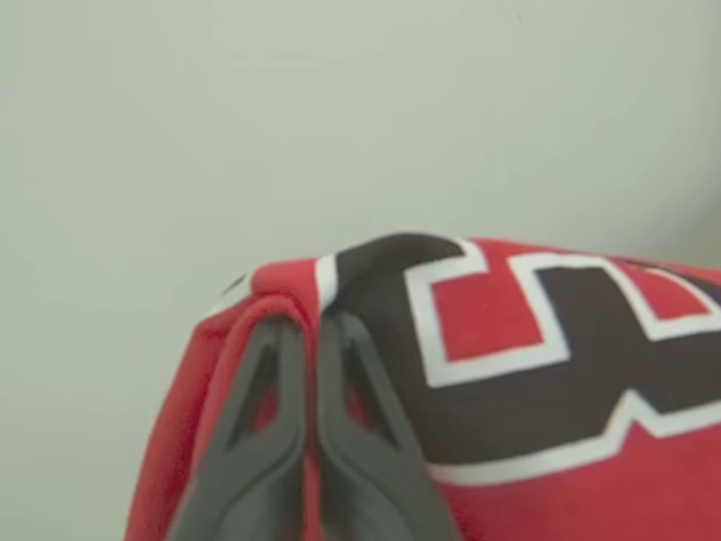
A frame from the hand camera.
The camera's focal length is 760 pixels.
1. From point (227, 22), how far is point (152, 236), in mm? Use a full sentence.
The direct distance between point (227, 22) and point (152, 236) works out to 218 mm.
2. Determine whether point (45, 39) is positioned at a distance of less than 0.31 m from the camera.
No.
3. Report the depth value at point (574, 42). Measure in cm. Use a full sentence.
The distance between the lens and point (574, 42) is 102.4 cm.
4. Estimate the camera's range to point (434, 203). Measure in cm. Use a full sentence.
In this image, the depth of point (434, 203) is roughly 91.8 cm.
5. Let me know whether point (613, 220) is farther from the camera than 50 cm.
Yes.
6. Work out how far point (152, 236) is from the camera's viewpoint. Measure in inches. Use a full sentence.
In camera coordinates, point (152, 236) has a depth of 28.0 in.
